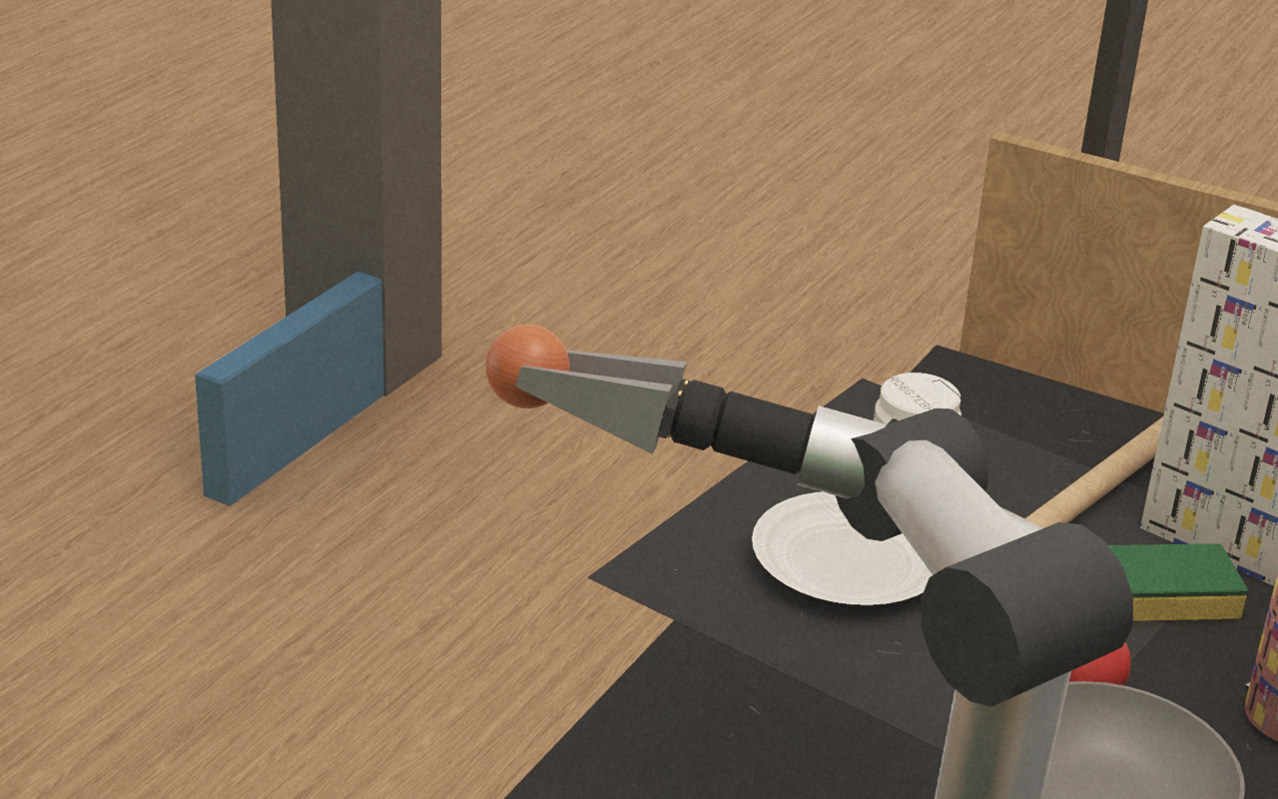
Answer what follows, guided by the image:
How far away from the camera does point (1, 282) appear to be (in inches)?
151.10

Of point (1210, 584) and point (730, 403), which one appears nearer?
point (730, 403)

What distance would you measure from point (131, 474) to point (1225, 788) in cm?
222.8

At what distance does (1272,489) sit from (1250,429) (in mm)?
54

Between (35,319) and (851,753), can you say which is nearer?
(851,753)

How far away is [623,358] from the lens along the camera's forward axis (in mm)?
1415

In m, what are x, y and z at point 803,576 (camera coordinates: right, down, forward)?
(0.135, 0.146, 1.690)

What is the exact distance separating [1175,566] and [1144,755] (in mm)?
225

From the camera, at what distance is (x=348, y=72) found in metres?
3.270

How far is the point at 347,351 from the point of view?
3.402m

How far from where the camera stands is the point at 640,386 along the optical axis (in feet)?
4.388

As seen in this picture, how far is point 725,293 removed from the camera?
393.6 cm

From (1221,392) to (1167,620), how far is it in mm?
192

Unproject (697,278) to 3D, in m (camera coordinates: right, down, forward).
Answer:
(0.113, -0.235, 3.984)

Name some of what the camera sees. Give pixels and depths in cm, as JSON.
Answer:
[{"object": "plate", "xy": [835, 554], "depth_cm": 172.0}]

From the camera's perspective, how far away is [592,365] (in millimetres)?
1413

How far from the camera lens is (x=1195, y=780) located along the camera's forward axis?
1.478 metres

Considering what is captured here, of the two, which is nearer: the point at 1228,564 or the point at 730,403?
the point at 730,403
